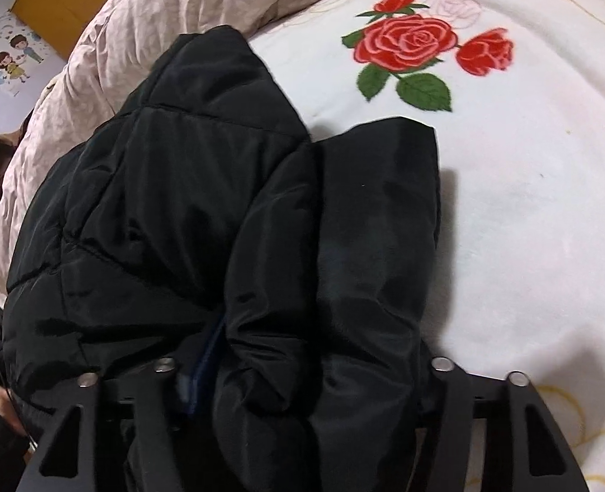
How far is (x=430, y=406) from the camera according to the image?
0.067m

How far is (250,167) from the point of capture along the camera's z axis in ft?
0.336

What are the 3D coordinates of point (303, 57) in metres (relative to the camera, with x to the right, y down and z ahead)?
(0.001, -0.187, 0.232)

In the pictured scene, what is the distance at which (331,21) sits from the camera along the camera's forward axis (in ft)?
0.780

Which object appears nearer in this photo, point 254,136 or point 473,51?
point 254,136

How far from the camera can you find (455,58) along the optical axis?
0.449ft

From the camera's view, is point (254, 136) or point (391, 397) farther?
point (254, 136)

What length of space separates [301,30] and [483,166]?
0.288 meters

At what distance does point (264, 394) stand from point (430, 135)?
0.111 meters

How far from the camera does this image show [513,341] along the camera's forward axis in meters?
0.079

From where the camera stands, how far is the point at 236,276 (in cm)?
9.3

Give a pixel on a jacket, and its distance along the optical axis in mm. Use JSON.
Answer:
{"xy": [195, 207], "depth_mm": 105}

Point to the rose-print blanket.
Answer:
(552, 207)

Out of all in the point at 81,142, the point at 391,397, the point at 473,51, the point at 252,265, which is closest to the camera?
the point at 391,397

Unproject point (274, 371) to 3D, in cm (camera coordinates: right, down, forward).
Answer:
(-0.8, 3.8, 7.9)

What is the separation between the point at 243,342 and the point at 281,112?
0.091 metres

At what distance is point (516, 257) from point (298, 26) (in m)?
0.353

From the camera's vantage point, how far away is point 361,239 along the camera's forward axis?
0.087m

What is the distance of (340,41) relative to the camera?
0.688 feet
